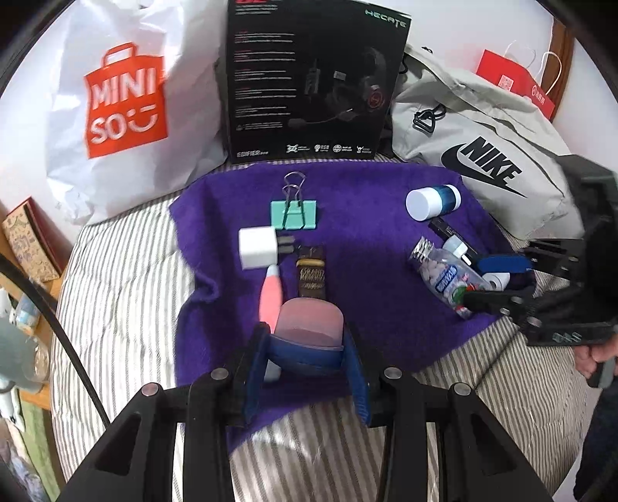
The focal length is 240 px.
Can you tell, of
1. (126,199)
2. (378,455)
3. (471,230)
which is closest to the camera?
(378,455)

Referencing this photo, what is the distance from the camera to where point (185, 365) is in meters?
0.11

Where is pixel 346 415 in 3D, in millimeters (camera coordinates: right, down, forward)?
(29, 104, 143)

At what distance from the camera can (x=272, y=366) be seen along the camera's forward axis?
5.61 inches

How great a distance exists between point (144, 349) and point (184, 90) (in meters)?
0.23

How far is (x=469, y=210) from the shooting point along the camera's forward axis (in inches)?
10.07

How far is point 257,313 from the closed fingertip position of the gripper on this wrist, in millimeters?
58

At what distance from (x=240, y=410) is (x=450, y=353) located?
18.5 cm

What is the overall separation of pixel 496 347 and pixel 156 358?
0.32 meters

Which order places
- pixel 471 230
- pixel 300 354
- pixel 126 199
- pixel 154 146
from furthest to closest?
pixel 471 230
pixel 126 199
pixel 154 146
pixel 300 354

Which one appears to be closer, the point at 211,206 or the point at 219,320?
the point at 219,320

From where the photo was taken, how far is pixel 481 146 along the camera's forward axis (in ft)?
0.75

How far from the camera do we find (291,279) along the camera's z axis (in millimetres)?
194

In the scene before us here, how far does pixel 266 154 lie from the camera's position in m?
0.28

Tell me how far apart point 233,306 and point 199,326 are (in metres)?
0.04

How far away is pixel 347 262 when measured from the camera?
0.21 m

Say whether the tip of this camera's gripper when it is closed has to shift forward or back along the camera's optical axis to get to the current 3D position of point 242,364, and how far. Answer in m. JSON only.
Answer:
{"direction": "back", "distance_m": 0.046}

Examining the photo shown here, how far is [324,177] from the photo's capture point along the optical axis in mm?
245

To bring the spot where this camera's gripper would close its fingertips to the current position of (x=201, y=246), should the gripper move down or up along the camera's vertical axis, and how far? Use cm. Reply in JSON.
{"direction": "up", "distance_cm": 5.1}

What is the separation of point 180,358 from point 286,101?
0.28 m

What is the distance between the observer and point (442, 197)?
23.5 cm

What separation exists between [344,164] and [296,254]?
122mm

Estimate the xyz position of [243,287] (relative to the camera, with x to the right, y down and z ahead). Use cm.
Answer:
(-5.0, 1.5, 18.6)

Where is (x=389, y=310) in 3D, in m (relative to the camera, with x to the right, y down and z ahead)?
(0.070, 0.036, 0.187)

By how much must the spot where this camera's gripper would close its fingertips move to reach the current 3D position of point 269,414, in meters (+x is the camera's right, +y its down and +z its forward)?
(-0.024, 0.064, 0.006)

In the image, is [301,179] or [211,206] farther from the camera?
[301,179]
